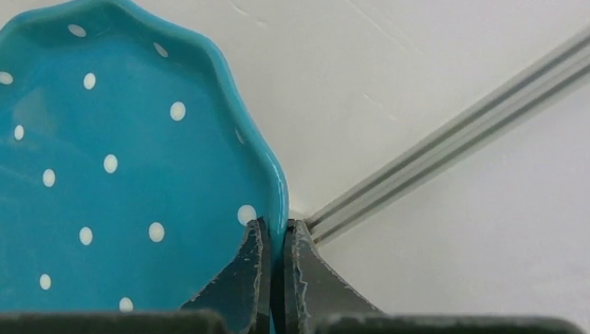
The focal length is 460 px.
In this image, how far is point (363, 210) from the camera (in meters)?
0.541

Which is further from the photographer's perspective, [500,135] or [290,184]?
[290,184]

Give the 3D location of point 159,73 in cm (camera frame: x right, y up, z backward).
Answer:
(-5.1, 3.5, -17.0)

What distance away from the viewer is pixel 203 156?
0.160 metres

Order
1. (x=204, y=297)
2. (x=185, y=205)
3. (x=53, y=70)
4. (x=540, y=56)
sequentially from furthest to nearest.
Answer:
(x=540, y=56) > (x=53, y=70) > (x=185, y=205) > (x=204, y=297)

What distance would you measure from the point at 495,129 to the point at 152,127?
0.372 m

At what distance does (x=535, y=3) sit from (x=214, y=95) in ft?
1.127

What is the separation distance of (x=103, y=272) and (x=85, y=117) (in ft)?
0.205

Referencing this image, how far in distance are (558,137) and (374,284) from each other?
223 mm

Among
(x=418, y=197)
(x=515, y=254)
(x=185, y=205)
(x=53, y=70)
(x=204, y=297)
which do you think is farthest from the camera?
(x=418, y=197)

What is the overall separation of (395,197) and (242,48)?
236mm

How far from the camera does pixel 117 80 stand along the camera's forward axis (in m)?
0.178

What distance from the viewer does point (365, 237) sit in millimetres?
527

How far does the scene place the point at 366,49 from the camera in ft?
1.366

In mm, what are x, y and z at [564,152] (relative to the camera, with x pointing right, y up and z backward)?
(223, 12, -383)

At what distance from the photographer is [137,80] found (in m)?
0.174

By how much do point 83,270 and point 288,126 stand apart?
0.323 meters

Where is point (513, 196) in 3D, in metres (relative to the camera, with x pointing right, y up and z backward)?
(0.191, -0.026, -0.402)

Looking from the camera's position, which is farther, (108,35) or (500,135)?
(500,135)

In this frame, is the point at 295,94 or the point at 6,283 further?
the point at 295,94

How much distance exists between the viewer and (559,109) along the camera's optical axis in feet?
1.328

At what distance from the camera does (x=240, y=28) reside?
400mm

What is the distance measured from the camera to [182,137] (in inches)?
6.46
